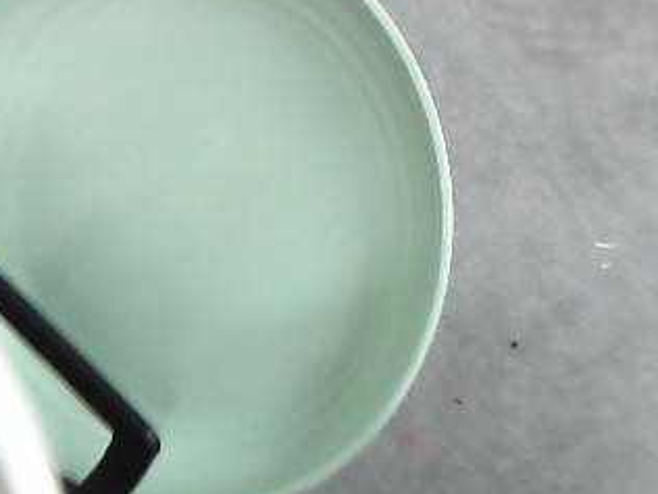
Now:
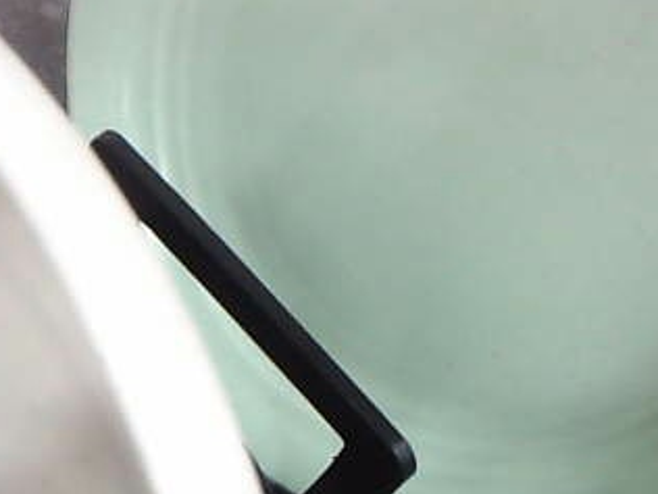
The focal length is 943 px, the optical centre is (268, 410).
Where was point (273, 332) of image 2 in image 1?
[62, 358]
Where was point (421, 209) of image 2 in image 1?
[164, 279]
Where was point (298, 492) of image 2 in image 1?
[80, 482]
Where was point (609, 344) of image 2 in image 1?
[285, 367]
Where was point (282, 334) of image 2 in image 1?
[68, 359]
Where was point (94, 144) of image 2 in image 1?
out of view
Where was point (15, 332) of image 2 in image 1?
out of view
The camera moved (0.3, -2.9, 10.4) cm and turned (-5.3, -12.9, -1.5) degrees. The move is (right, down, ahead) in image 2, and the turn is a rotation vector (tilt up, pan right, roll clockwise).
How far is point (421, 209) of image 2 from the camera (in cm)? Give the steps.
Same point in image 1: (164, 279)
Lens distortion: small
Corrected for the turn = (164, 279) rotated by (5.3, 12.9, 1.5) degrees = (382, 188)
Disparity in x = 382 - 421 = -39 px
Pixels from centre = 382 - 268 = 114 px
Depth = (focal length * move right - pixels from centre * move ahead) / disparity = (943 * 0.3 - 114 * 10.4) / (-39) = (282.9 - 1185.6) / (-39) = -902.7 / (-39) = 23.1 cm
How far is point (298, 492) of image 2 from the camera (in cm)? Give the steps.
Same point in image 1: (80, 482)
Lens distortion: small
Corrected for the turn = (80, 482) rotated by (5.3, 12.9, 1.5) degrees = (294, 392)
Disparity in y = 392 - 492 = -100 px
Pixels from centre = 392 - 410 = -18 px
Depth = (focal length * move down - pixels from centre * move ahead) / disparity = (943 * (-2.9) - (-18) * 10.4) / (-100) = (-2734.7 - (-187.2)) / (-100) = -2547.5 / (-100) = 25.5 cm
